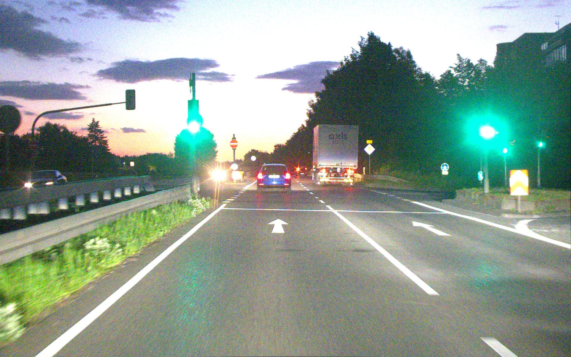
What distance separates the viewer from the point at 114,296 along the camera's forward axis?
1125cm

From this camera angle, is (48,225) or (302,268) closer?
(48,225)

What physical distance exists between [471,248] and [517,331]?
9.02 meters

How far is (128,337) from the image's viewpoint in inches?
345

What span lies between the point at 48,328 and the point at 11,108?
1341 centimetres

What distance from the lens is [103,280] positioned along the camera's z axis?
41.1ft

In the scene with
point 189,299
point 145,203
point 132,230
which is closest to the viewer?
point 189,299

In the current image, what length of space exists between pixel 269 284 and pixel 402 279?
1913 millimetres

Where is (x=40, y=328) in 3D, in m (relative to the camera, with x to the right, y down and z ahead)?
(-2.17, 1.37, 9.11)

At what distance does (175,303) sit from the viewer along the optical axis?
10.8 metres

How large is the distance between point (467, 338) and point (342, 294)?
3.06m

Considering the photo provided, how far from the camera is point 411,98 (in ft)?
241

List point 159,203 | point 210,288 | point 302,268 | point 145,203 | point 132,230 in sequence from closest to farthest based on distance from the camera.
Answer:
1. point 210,288
2. point 302,268
3. point 132,230
4. point 145,203
5. point 159,203

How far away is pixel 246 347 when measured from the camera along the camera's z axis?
8367 millimetres

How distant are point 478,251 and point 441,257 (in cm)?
140

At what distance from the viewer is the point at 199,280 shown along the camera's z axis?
507 inches

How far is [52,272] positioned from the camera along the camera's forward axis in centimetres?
1040

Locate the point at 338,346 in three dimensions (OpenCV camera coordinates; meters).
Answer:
(0.46, 1.42, 8.50)

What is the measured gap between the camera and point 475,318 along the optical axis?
1007 cm

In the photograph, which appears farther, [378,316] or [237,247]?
[237,247]

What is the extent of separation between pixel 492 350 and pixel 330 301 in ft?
10.0

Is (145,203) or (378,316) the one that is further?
(145,203)

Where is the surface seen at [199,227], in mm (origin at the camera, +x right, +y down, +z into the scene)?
(-1856, 1155, 22384)
